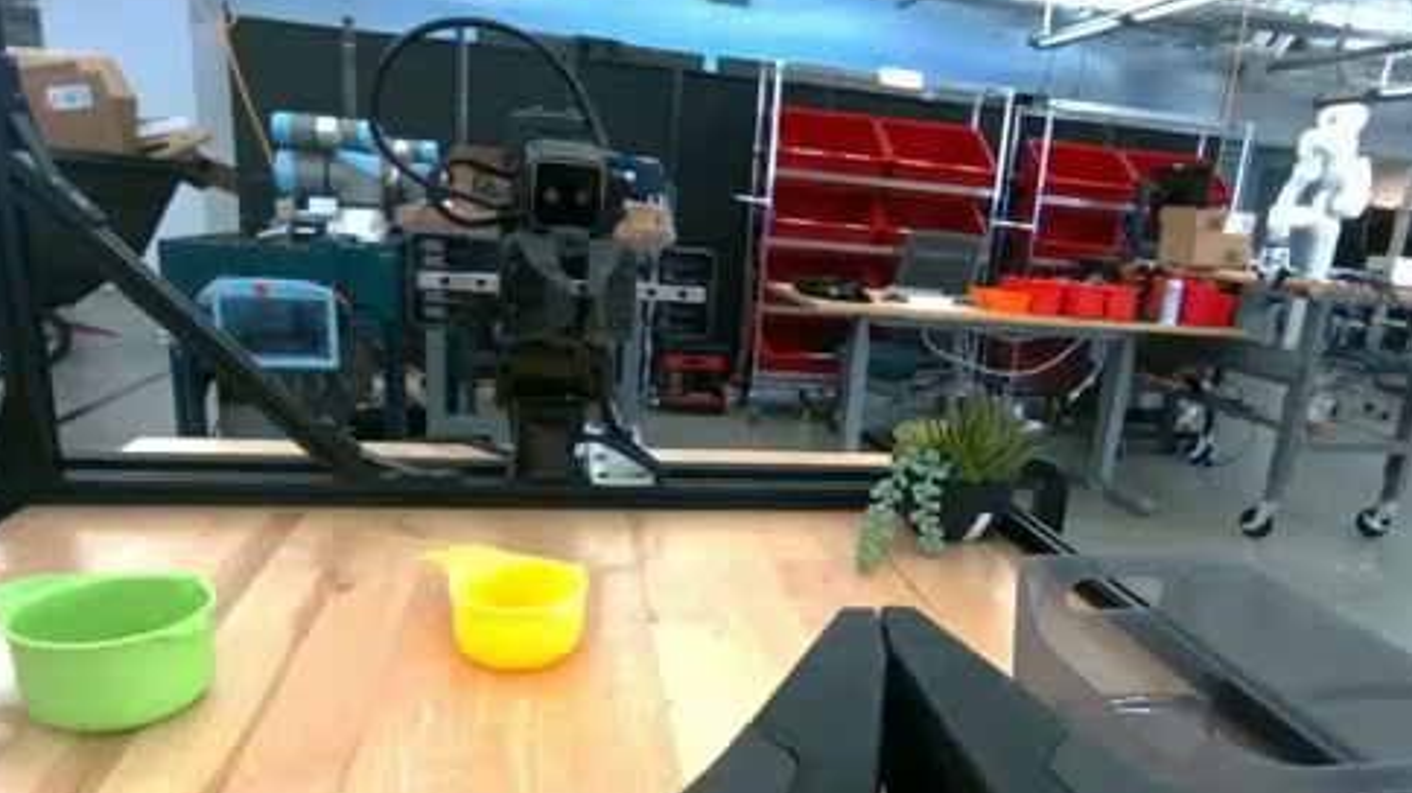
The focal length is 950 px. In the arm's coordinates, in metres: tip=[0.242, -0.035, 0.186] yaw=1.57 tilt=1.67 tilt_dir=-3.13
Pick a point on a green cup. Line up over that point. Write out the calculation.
Green cup: at (106, 648)
Spot straight below the gripper: below the picture
Gap right in the picture ≈ -0.281 m
Gap up in the picture ≈ 0.252 m
Picture right, in the arm's axes = (cos(yaw), sin(yaw)) = (cos(1.57), sin(1.57)) = (0.001, 1.000)
Picture up, in the arm's axes = (-sin(yaw), cos(yaw)) = (-1.000, 0.001)
Move = gap right × picture right + gap up × picture up = -0.281 × (0.001, 1.000) + 0.252 × (-1.000, 0.001) = (-0.252, -0.281) m
Goal = tip + move = (0.242, -0.035) + (-0.252, -0.281) = (-0.010, -0.316) m
Distance to move = √((-0.252)² + (-0.281)²) = 0.377 m
Already lined up (within 0.02 m)? 0.377 ≥ 0.02, so no
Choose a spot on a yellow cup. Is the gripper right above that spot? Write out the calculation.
Yellow cup: at (520, 593)
Spot straight below the gripper: below the picture
Gap right in the picture ≈ -0.144 m
Gap up in the picture ≈ 0.374 m
Picture right, in the arm's axes = (cos(yaw), sin(yaw)) = (cos(1.57), sin(1.57)) = (0.001, 1.000)
Picture up, in the arm's axes = (-sin(yaw), cos(yaw)) = (-1.000, 0.001)
Move = gap right × picture right + gap up × picture up = -0.144 × (0.001, 1.000) + 0.374 × (-1.000, 0.001) = (-0.374, -0.144) m
Goal = tip + move = (0.242, -0.035) + (-0.374, -0.144) = (-0.132, -0.179) m
Distance to move = √((-0.374)² + (-0.144)²) = 0.401 m
Lined up (within 0.02 m)? 0.401 ≥ 0.02, so no
